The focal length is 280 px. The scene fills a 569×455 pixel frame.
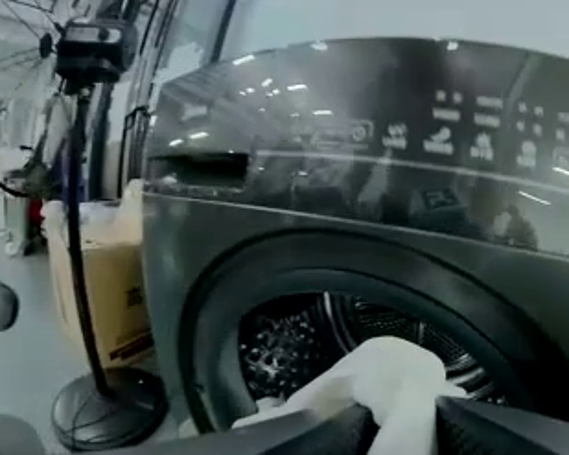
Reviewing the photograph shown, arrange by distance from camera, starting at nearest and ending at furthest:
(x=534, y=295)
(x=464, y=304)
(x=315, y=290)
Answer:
(x=534, y=295)
(x=464, y=304)
(x=315, y=290)

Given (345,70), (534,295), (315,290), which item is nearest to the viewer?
(534,295)

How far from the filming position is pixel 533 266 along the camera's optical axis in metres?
0.119

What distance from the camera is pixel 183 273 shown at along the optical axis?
32.2 cm

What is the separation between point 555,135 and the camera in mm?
109

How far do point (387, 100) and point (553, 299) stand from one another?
0.173 metres

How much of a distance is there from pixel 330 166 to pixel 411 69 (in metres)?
0.086

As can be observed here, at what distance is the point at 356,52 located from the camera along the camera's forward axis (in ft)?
0.610

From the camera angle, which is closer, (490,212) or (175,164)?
(490,212)

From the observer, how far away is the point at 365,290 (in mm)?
196

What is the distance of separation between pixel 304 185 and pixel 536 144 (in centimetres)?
15.9

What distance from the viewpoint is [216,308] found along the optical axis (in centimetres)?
30.9

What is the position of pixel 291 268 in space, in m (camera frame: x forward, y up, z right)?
(0.235, -0.033, 0.005)

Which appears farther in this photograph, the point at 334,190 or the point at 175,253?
the point at 175,253

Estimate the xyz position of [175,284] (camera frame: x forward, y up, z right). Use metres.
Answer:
(0.337, -0.061, -0.127)

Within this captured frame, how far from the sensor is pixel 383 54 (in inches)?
6.81

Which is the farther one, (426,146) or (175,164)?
(175,164)

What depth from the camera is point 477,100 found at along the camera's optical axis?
137 millimetres

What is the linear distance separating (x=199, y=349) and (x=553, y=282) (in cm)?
37.3

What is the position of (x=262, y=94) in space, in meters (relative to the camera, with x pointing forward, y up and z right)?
(0.236, 0.108, -0.023)

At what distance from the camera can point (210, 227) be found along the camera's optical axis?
0.919ft

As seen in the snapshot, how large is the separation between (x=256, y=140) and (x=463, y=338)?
22.2cm

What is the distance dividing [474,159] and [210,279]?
261mm
